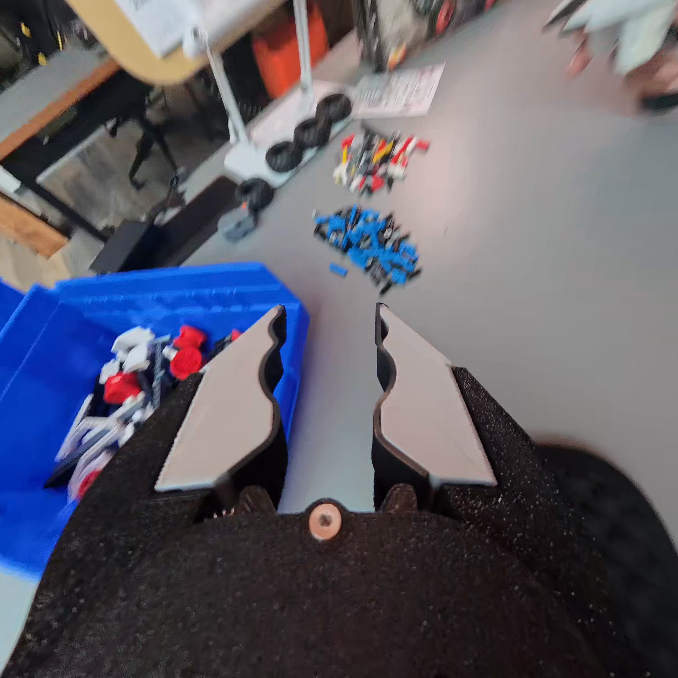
Which is closer to where the photo was taken from, the point at (141, 204) or the point at (112, 261)?
the point at (112, 261)
So how far is the point at (585, 327) from the point at (444, 44)?
512mm
Estimate depth: the point at (585, 327).
235mm
